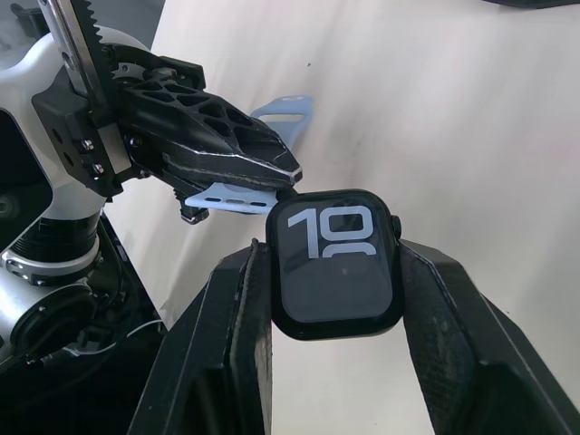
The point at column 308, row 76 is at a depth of 25.3 cm.
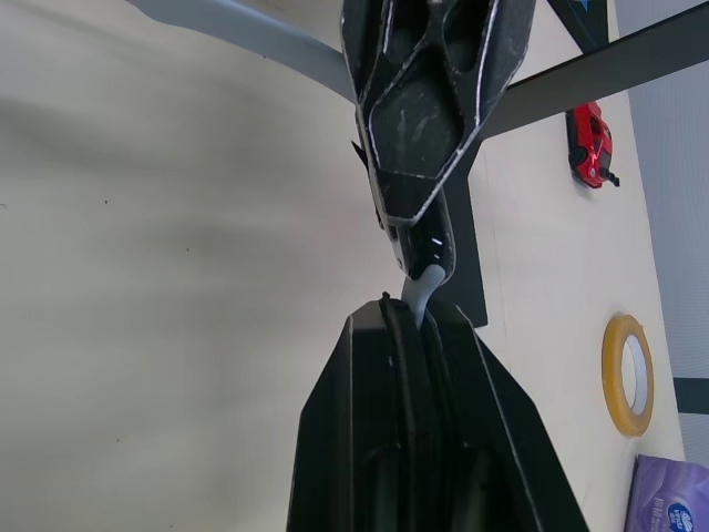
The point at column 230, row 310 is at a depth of 15.1 cm.
